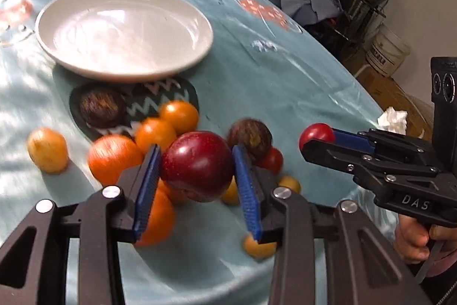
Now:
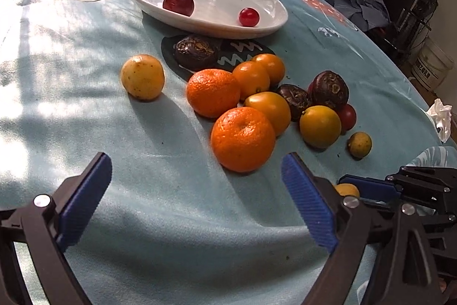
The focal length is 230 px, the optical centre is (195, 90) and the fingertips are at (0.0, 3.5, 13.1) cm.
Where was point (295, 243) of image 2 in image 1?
out of view
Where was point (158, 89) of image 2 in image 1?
[61, 162]
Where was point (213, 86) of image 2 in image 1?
[111, 162]
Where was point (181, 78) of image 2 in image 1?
[89, 139]
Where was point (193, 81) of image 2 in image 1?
[91, 156]
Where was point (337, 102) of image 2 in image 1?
[257, 154]
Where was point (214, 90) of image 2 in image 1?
[111, 166]
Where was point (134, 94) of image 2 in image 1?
[42, 169]
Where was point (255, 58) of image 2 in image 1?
[165, 108]
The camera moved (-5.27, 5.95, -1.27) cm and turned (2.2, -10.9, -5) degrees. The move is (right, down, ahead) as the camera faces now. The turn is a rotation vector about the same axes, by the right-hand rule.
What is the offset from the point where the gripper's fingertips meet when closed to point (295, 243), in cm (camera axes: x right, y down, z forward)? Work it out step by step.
In image 1: out of view, so can't triangulate
Depth by eye ≈ 11.6 cm
Right of the camera ≈ 6.6 cm
Down from the camera ≈ 10.1 cm
Offset = (right, down, depth) - fingertips = (6.6, 10.1, 11.6) - (0.0, 3.5, 13.1) = (6.6, 6.6, -1.5) cm
If I closed now, would that point be between the fingertips? no
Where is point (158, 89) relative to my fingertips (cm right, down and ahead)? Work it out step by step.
In image 1: (61, 162)
Lens distortion: too large to triangulate
Depth by eye ≈ 18.8 cm
Right of the camera = (x - centre x) · depth / focal length = (158 - 195) · 18.8 / 230 = -3.0 cm
Down from the camera = (y - centre y) · depth / focal length = (89 - 90) · 18.8 / 230 = -0.1 cm
Offset = (right, down, depth) - fingertips = (-3.0, -0.1, 18.8) - (0.0, 3.5, 13.1) = (-3.0, -3.6, 5.7) cm
If I closed now, would that point be between the fingertips? no
